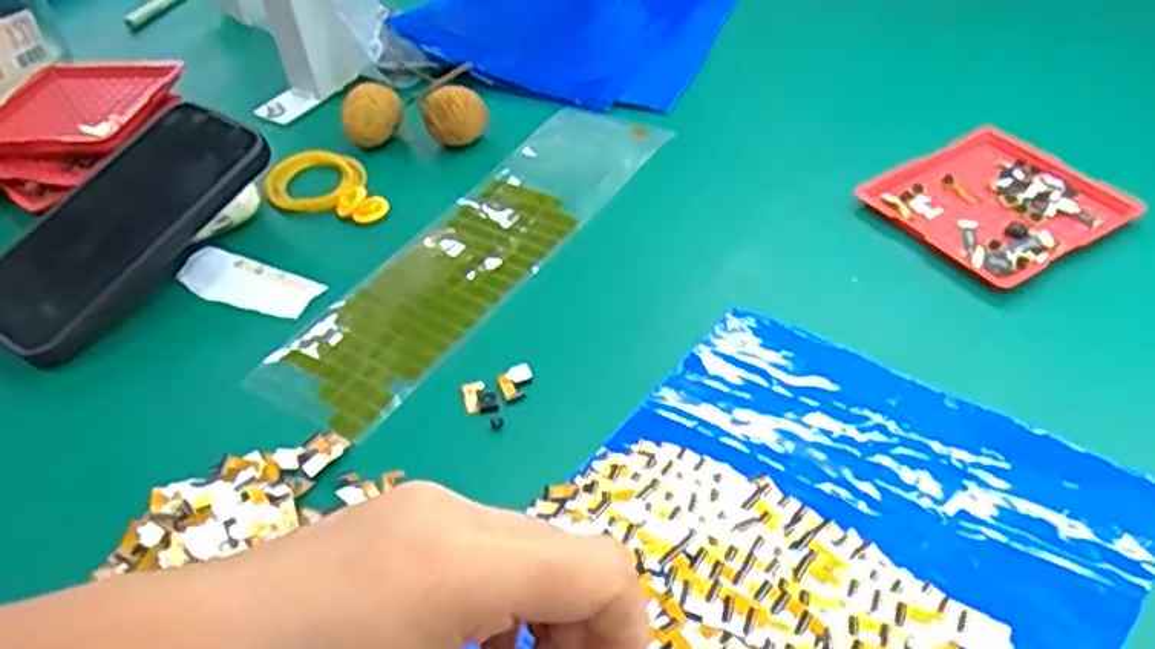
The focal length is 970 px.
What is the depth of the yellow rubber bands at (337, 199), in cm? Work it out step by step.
Edges: (263, 181), (390, 204)
True size ≈ 7.2 cm
Apparent size = √((390 − 263)² + (204 − 181)²) = 129 px
Depth = focal length × true size ÷ apparent size = 970 × 7.2 ÷ 129 = 54.1 cm
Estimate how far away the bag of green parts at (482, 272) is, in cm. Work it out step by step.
Edges: (295, 413), (636, 123)
True size ≈ 23.3 cm
Apparent size = √((636 − 295)² + (413 − 123)²) = 448 px
Depth = focal length × true size ÷ apparent size = 970 × 23.3 ÷ 448 = 50.4 cm
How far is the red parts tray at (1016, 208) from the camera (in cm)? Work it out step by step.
Edges: (853, 192), (1144, 211)
True size ≈ 14.8 cm
Apparent size = √((1144 − 853)² + (211 − 192)²) = 292 px
Depth = focal length × true size ÷ apparent size = 970 × 14.8 ÷ 292 = 49.2 cm
